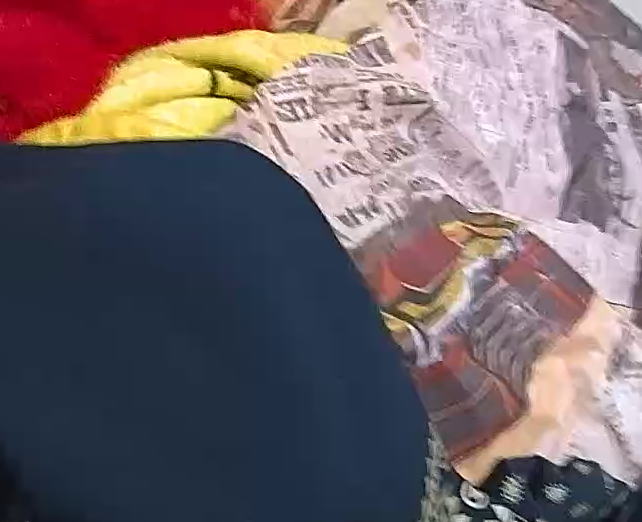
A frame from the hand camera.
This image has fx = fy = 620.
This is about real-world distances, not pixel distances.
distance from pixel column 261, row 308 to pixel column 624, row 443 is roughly twenty-five centimetres
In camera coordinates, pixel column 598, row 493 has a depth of twenty-eight centimetres.
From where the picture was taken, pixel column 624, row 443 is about thirty centimetres away.
